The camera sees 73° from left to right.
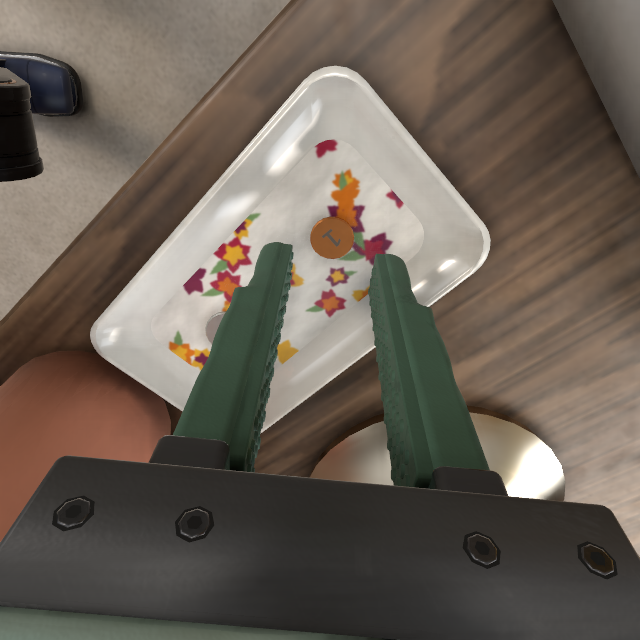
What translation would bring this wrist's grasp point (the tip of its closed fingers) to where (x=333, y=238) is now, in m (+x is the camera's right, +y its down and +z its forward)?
(0.001, -0.015, 0.020)

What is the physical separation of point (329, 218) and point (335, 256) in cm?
1.7

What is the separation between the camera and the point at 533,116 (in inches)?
6.54

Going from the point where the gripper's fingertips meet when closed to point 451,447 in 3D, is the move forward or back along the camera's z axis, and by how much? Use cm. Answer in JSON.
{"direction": "back", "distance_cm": 8.4}

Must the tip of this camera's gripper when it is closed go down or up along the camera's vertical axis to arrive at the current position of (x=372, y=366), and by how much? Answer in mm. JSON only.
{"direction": "down", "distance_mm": 44}

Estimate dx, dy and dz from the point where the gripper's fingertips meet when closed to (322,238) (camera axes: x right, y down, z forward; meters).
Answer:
(-0.003, -0.015, 0.020)

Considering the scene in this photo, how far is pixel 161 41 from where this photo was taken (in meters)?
0.81

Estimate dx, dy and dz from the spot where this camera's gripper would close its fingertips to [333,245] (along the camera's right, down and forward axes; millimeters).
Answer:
(1, -13, 22)

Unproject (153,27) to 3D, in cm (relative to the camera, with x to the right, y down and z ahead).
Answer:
(-30.7, -53.9, 80.2)

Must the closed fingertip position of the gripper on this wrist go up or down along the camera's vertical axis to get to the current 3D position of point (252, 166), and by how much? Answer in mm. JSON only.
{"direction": "up", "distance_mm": 39}

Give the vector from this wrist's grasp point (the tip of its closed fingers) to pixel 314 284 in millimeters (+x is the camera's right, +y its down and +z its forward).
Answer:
(-7, 3, 34)

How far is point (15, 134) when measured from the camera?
0.51m

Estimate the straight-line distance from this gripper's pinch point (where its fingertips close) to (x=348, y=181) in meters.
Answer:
0.04

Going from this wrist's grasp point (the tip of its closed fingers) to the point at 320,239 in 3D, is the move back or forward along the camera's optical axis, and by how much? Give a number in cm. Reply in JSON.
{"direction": "forward", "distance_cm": 2.1}

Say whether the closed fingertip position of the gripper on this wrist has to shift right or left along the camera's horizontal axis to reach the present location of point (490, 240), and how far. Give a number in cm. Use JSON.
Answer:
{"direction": "right", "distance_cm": 6.4}

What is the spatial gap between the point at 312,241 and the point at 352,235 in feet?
0.06

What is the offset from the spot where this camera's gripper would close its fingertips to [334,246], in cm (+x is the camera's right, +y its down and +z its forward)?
(0.2, -1.2, 2.2)

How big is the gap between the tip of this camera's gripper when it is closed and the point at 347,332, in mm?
51

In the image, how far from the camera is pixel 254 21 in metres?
0.79

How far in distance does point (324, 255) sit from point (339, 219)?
0.057ft
